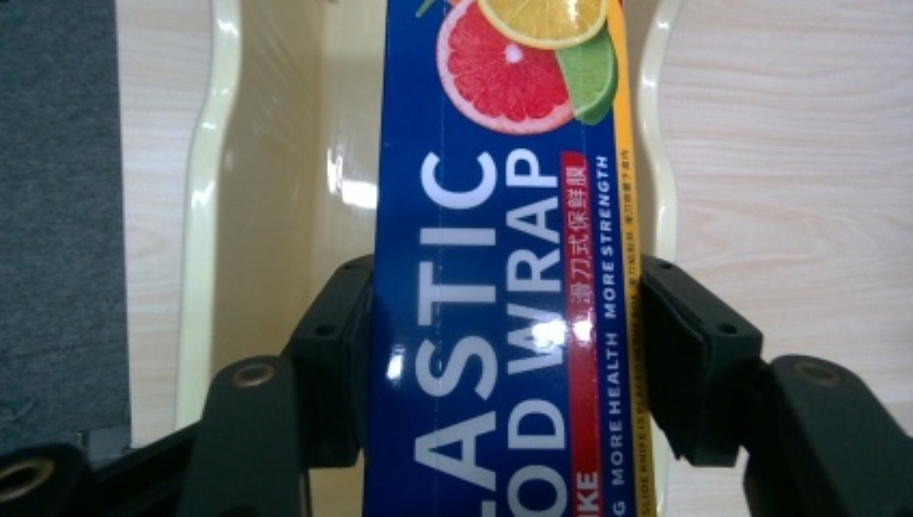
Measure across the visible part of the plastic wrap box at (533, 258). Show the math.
True span ≈ 5.1 cm
Endpoints: (375, 258), (638, 258)
Span in the image = 638 − 375 = 263 px
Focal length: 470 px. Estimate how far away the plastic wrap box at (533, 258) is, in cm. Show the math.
Distance from the camera = focal length × true span ÷ span in the image = 470 × 5.1 ÷ 263 = 9.1 cm
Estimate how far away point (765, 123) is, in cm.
35.2
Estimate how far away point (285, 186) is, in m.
0.231
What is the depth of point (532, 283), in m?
0.089
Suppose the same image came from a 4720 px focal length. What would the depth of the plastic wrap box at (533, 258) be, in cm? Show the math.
Distance from the camera = focal length × true span ÷ span in the image = 4720 × 5.1 ÷ 263 = 91.5 cm
